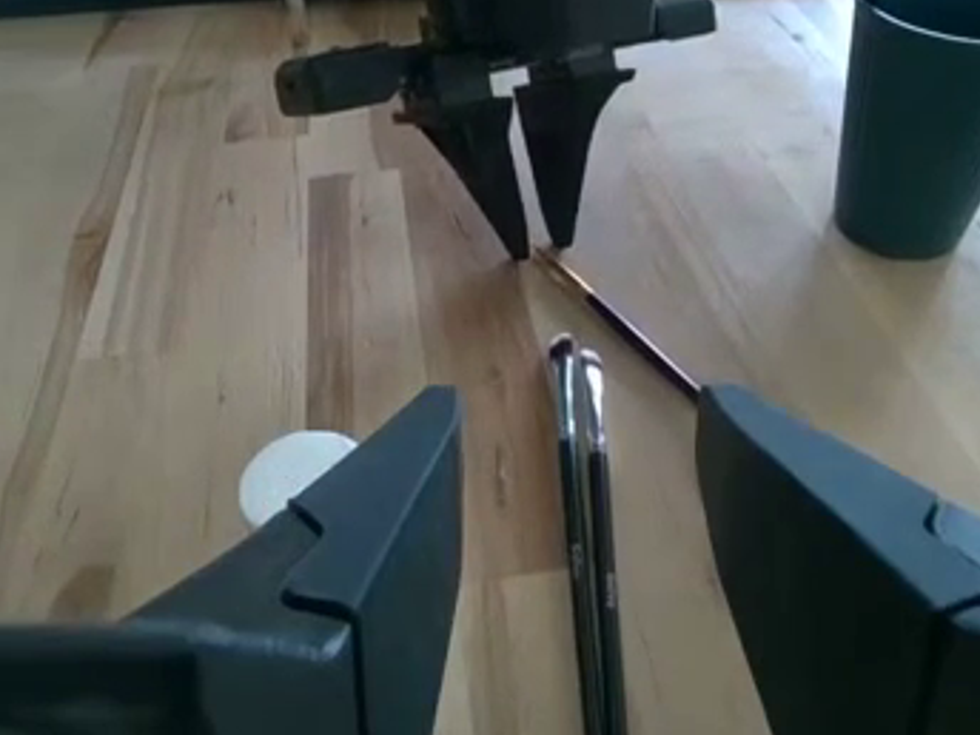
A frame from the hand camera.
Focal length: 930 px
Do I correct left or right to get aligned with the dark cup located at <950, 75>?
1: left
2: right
2

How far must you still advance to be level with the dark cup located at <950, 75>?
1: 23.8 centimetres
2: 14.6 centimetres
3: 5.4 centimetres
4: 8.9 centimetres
1

